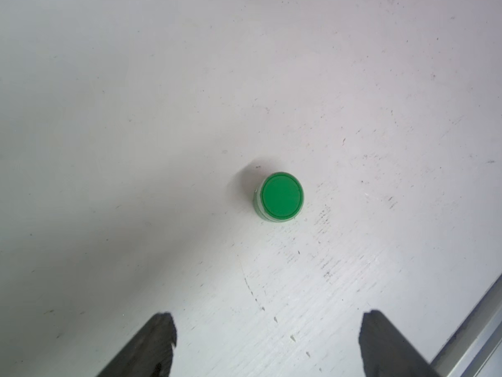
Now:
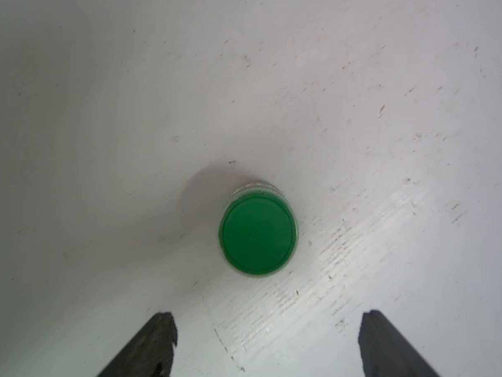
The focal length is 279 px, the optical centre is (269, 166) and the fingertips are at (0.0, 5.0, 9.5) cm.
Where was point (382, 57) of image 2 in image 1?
[342, 112]
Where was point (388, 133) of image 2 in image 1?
[348, 153]
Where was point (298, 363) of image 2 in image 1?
[301, 304]
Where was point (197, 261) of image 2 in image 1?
[236, 229]
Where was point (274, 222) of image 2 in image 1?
[290, 188]
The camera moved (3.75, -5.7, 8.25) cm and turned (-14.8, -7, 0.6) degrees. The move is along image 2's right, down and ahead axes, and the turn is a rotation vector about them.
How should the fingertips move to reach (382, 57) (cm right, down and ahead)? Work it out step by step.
In image 1: (342, 112)
Lens distortion: small
Without the rotation = (342, 112) rotated by (14.8, 7, -0.6) degrees = (388, 26)
Shift in y = 26 - 57 = -31 px
Pixels from centre = 26 - 166 = -140 px
Depth = (focal length * move down - pixels from centre * move ahead) / shift = (279 * (-5.7) - (-140) * 8.25) / (-31) = (-1590.3 - (-1155)) / (-31) = -435.3 / (-31) = 14.0 cm
Right of the camera ~ 5.7 cm
Down from the camera ~ -5.1 cm
Offset = (right, down, depth) - fingertips = (5.7, -5.1, 14.0) - (0.0, 5.0, 9.5) = (5.7, -10.1, 4.5) cm
Would closing now pinch that exact spot? no
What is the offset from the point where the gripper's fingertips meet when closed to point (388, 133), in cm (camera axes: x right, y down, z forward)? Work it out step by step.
In image 1: (348, 153)
Lens distortion: small
Without the rotation = (348, 153) rotated by (14.8, 7, -0.6) degrees = (391, 75)
Shift in y = 75 - 133 = -58 px
Pixels from centre = 75 - 166 = -91 px
Depth = (focal length * move down - pixels from centre * move ahead) / shift = (279 * (-5.7) - (-91) * 8.25) / (-58) = (-1590.3 - (-750.75)) / (-58) = -839.55 / (-58) = 14.5 cm
Right of the camera = (x - centre x) * depth / focal length = (388 - 269) * 14.5 / 279 = 6.2 cm
Down from the camera = (y - centre y) * depth / focal length = (133 - 166) * 14.5 / 279 = -1.7 cm
Offset = (right, down, depth) - fingertips = (6.2, -1.7, 14.5) - (0.0, 5.0, 9.5) = (6.2, -6.7, 5.0) cm
Would closing now pinch that exact spot? no
